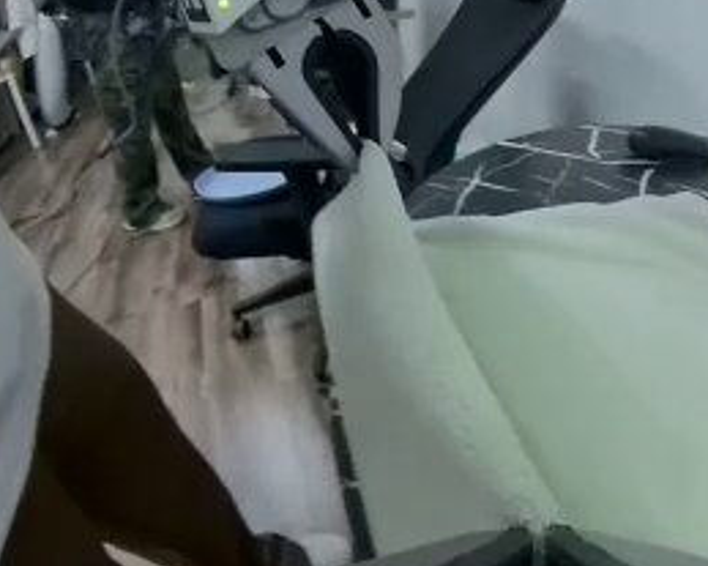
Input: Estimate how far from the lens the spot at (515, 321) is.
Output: Roughly 252 millimeters.
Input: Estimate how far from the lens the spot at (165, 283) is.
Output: Roughly 1656 millimeters.
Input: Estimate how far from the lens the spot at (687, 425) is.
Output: Roughly 168 millimeters.
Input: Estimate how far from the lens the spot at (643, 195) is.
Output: Roughly 361 millimeters.
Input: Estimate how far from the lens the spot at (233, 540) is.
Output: Roughly 577 millimeters.
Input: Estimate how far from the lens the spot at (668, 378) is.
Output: Roughly 193 millimeters.
